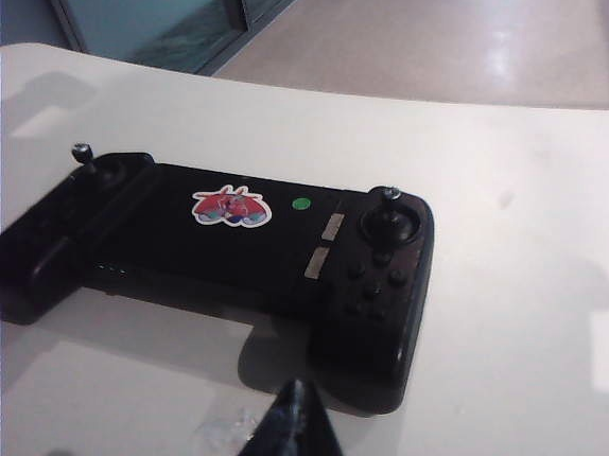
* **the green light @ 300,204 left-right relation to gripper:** left
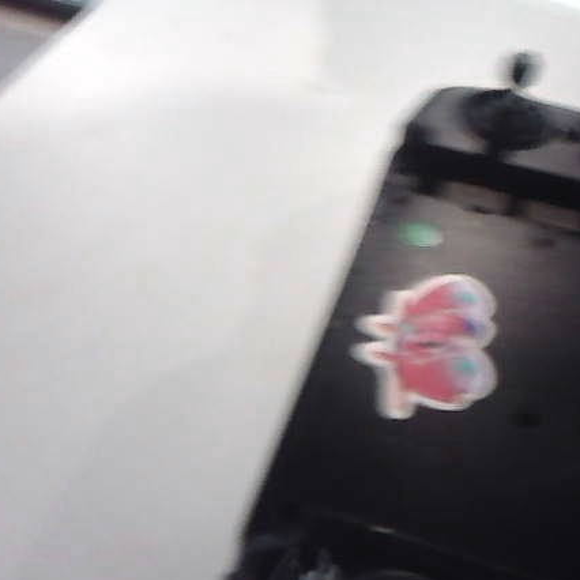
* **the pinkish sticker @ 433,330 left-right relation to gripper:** right
